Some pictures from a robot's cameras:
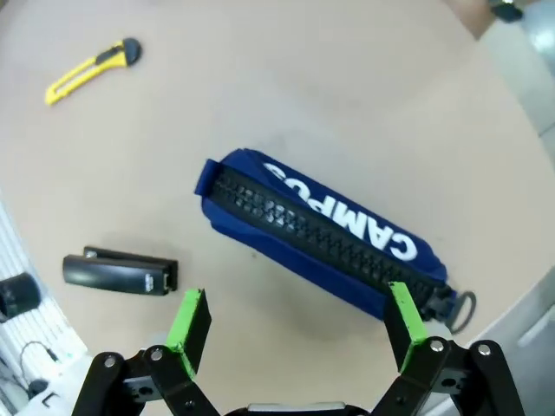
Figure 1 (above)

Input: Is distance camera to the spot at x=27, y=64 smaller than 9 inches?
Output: no
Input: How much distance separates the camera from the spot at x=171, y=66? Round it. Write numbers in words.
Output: twelve inches
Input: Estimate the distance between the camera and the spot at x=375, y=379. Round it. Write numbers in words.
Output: twelve inches
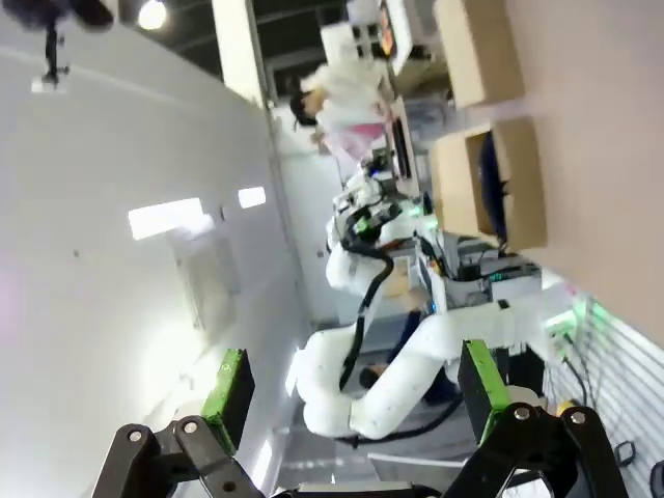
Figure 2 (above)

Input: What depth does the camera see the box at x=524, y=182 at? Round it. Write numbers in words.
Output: twenty-four inches
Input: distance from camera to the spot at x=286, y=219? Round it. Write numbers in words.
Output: two hundred thirteen inches
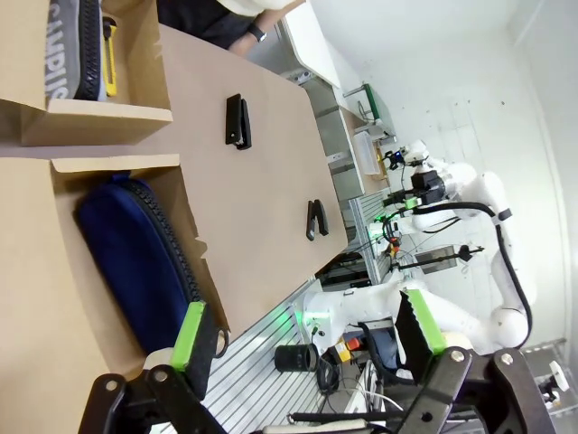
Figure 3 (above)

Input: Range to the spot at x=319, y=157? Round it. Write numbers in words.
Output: forty-three inches
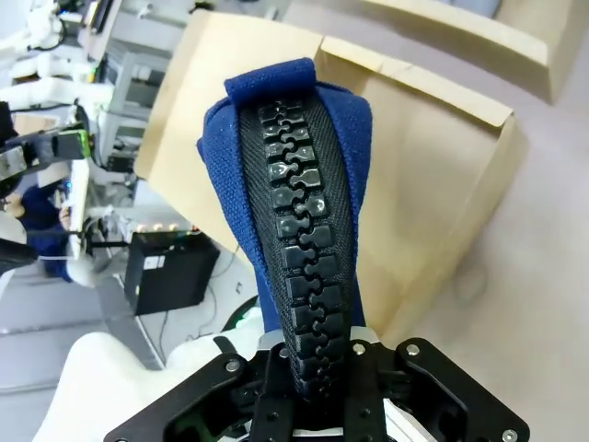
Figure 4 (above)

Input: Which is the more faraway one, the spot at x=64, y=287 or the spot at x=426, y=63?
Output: the spot at x=64, y=287
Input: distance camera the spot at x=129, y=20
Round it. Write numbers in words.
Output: sixty-four inches
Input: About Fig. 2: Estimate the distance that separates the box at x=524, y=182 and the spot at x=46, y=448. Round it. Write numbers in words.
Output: seventy-four inches
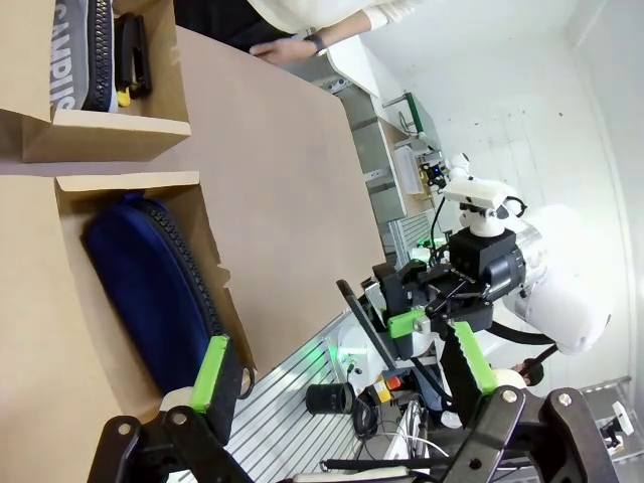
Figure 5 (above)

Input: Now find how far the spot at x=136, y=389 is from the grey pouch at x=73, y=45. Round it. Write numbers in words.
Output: fifteen inches
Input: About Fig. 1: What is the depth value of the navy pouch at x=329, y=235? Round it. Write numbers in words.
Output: eight inches
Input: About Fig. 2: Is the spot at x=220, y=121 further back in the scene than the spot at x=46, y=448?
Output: yes
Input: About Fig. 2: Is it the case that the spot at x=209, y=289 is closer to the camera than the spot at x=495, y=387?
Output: no
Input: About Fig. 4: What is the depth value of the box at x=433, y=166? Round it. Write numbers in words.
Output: twelve inches
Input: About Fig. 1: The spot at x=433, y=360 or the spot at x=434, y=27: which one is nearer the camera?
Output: the spot at x=433, y=360
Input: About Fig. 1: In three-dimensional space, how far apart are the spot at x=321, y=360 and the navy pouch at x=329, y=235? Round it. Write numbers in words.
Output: seven inches
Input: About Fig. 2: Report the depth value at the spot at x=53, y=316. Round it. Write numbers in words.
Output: fifty-three inches
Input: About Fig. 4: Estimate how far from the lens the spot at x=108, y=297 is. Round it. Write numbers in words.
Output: one hundred twenty-nine inches
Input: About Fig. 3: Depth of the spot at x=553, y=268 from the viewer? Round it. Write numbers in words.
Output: one hundred nine inches
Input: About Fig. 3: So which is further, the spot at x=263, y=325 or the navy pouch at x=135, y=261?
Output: the spot at x=263, y=325
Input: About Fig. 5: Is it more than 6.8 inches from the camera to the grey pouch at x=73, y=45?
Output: yes
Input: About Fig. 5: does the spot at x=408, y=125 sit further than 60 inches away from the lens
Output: yes
